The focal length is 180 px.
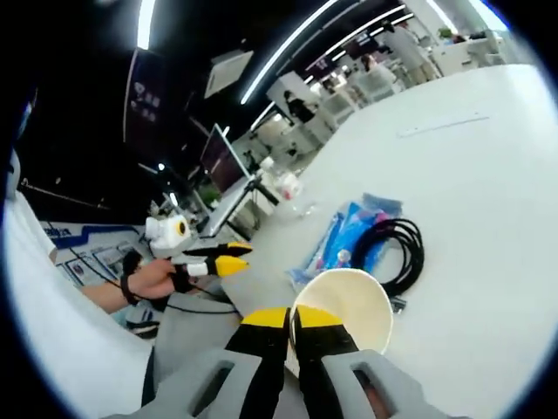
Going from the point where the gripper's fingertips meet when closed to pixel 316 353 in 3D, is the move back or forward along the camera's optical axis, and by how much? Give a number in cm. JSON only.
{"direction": "back", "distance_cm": 7.0}

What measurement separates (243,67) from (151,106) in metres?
2.990

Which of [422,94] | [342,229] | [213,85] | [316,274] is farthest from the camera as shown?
[213,85]

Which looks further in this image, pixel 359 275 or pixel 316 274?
pixel 316 274

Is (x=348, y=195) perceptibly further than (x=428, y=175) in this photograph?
Yes

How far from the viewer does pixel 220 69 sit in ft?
6.815

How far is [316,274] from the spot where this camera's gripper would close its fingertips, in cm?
12.7

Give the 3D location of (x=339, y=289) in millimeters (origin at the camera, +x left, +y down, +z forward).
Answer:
(-34, 48, 113)

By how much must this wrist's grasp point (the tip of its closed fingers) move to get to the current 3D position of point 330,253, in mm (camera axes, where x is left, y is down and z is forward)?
(-51, -3, 135)

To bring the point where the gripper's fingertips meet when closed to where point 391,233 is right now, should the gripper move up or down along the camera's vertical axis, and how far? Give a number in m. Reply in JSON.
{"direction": "up", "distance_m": 0.033}

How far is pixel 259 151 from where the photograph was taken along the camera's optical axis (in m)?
4.740

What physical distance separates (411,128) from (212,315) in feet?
2.292

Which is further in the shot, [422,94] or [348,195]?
[422,94]

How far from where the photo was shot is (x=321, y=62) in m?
2.464

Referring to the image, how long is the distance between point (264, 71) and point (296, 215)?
4.458 metres

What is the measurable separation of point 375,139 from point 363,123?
0.286 meters

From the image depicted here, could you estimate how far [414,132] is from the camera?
14.49 inches

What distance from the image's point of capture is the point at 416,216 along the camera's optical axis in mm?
228

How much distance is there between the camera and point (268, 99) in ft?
13.396

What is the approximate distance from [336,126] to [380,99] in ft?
2.807

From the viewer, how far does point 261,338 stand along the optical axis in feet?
0.216

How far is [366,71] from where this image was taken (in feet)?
5.744

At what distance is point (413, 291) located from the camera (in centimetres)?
16.2

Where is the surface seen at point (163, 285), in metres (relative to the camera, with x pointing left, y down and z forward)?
(0.231, 0.127, 0.270)

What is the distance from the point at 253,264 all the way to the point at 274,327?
44.7cm

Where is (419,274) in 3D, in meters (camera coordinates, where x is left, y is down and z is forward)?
(-0.152, 0.066, 0.166)

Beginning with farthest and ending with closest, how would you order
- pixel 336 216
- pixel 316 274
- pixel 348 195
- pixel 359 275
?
pixel 348 195
pixel 336 216
pixel 316 274
pixel 359 275
